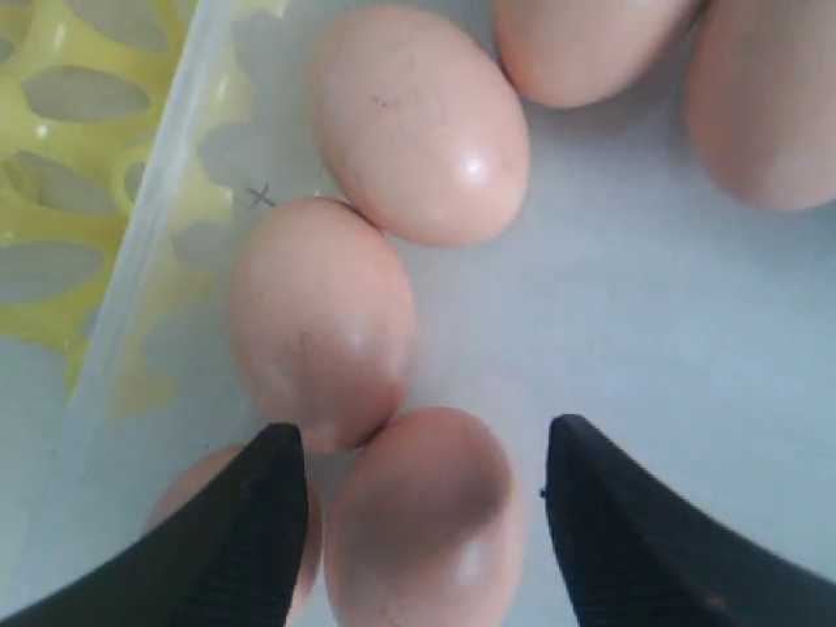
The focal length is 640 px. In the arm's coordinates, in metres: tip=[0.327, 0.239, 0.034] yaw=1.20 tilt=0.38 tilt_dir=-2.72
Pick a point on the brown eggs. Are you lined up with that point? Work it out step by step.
Brown eggs: pixel (423, 523)
Where the gripper would land: (440, 444)
Offset right in the image ≈ -0.001 m
Offset up in the image ≈ -0.012 m
Image right, in the arm's axes = (cos(yaw), sin(yaw)) = (cos(1.20), sin(1.20)) = (0.362, 0.932)
Image up, in the arm's axes = (-sin(yaw), cos(yaw)) = (-0.932, 0.362)
Move = offset right * image right + offset up * image up = -0.001 * (0.362, 0.932) + (-0.012) * (-0.932, 0.362) = (0.011, -0.005) m
Goal = tip + move = (0.327, 0.239) + (0.011, -0.005) = (0.338, 0.234) m
Distance to move = sqrt(0.011^2 + (-0.005)^2) = 0.012 m
Lined up (within 0.02 m)? 0.012 < 0.02, so yes
